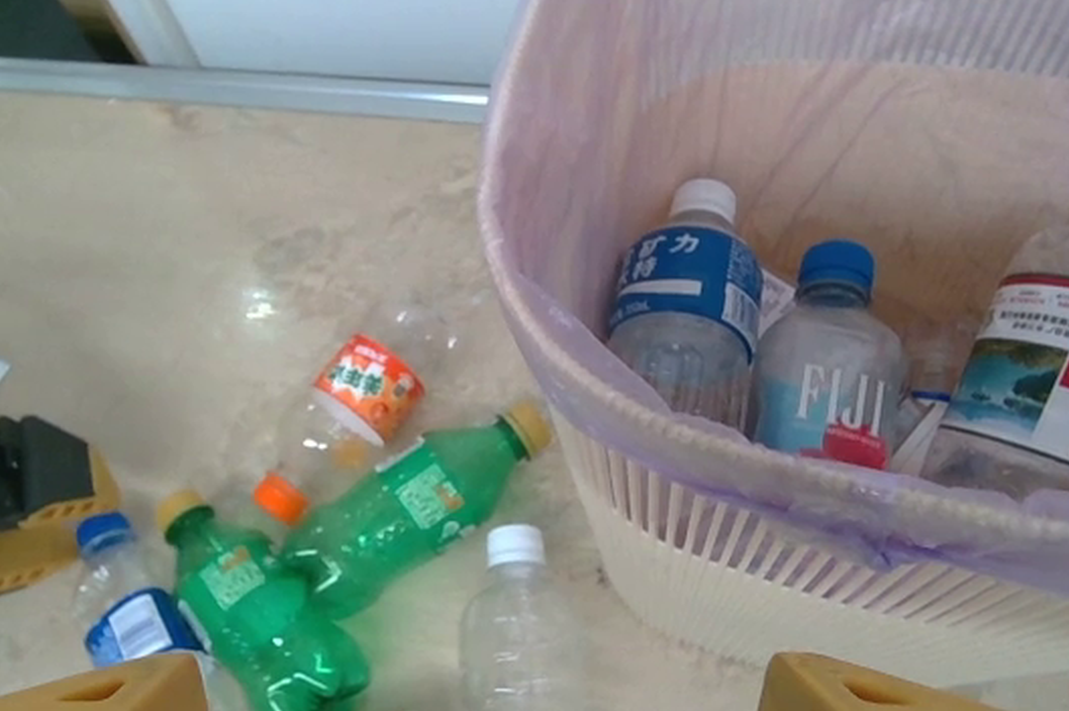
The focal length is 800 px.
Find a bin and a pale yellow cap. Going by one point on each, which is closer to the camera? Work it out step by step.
Bin: pixel (906, 89), depth ≈ 33.7 cm
Pale yellow cap: pixel (528, 419), depth ≈ 45.5 cm
Compare the depths: 33.7 < 45.5
Closer: bin
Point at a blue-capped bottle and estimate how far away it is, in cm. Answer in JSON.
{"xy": [124, 604], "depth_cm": 42.7}
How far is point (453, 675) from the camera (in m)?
0.437
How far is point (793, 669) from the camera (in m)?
0.085
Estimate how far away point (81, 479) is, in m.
0.431
